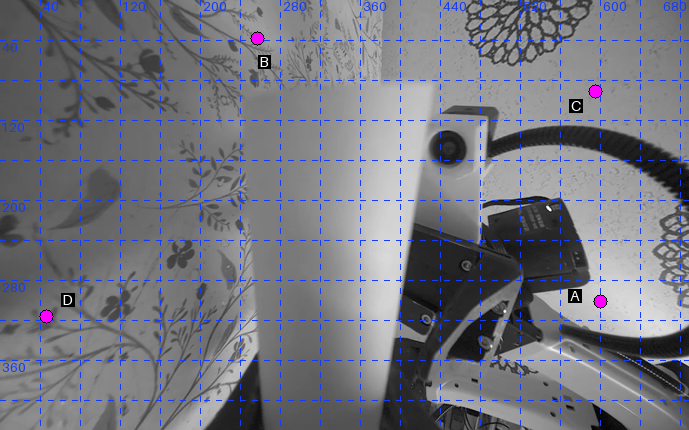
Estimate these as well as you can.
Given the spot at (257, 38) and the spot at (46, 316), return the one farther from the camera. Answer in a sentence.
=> I think the spot at (257, 38).
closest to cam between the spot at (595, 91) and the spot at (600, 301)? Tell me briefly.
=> the spot at (595, 91)
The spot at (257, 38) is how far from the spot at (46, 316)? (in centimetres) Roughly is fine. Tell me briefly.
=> Around 20 cm.
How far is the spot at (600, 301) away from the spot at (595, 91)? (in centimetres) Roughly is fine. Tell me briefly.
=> Around 43 cm, point to point.
